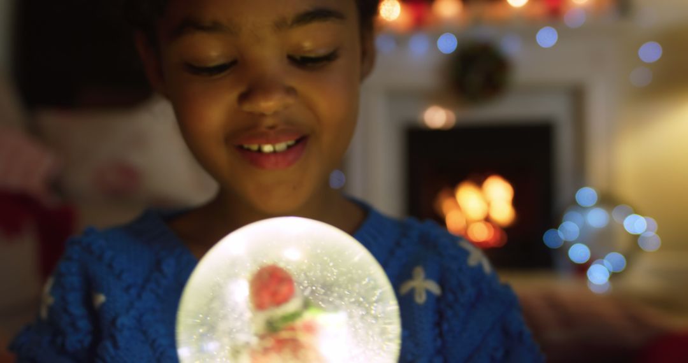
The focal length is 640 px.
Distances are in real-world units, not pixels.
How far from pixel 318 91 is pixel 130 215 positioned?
4.77 ft

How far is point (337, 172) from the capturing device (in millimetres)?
3268

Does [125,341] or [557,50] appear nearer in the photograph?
[125,341]

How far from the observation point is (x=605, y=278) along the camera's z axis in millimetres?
2955

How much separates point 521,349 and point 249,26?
14.5 inches

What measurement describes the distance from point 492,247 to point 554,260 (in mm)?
299

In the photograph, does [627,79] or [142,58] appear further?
[627,79]

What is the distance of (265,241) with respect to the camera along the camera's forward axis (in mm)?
367

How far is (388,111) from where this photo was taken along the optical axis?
3.32m

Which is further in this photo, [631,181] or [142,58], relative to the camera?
[631,181]

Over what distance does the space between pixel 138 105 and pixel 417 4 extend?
4.70ft

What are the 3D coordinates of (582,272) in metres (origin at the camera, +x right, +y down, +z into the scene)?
(1.10, 0.42, 2.97)

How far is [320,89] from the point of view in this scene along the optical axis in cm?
55

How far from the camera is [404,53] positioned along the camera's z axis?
10.5 feet

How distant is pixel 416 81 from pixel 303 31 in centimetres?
275

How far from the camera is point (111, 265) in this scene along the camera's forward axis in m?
0.62

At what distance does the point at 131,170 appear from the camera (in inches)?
80.1

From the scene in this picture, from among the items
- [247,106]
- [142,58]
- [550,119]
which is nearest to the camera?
[247,106]

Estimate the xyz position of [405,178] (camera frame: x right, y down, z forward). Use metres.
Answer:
(0.32, -0.01, 3.34)

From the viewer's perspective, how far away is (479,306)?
603 mm

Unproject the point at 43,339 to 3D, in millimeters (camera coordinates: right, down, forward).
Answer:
(-279, 147, 596)

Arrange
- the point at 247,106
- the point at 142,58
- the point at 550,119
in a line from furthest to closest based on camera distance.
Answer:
the point at 550,119 > the point at 142,58 > the point at 247,106

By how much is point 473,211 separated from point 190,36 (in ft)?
9.16
